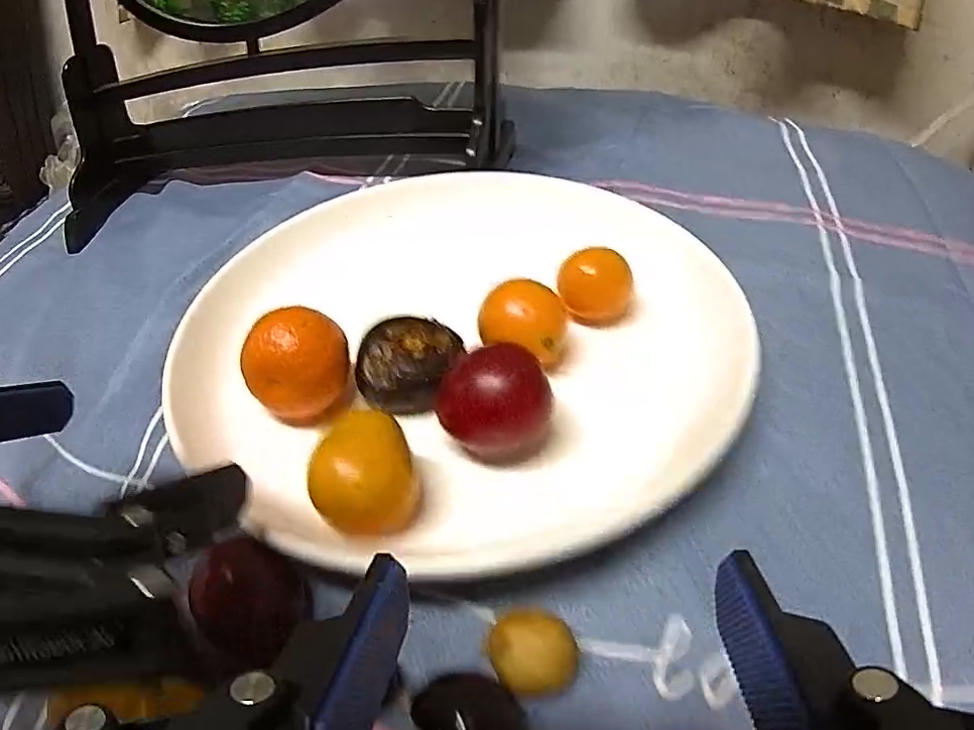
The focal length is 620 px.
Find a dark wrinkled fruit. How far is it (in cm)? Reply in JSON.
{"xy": [406, 365], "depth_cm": 23.5}
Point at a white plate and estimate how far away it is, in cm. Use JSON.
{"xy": [697, 315], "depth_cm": 27.4}
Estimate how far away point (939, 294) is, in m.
0.305
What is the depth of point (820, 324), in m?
0.288
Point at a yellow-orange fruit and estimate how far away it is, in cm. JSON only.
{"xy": [361, 473], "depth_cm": 18.7}
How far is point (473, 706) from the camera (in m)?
0.153
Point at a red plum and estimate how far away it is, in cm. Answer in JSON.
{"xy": [492, 400], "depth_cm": 20.8}
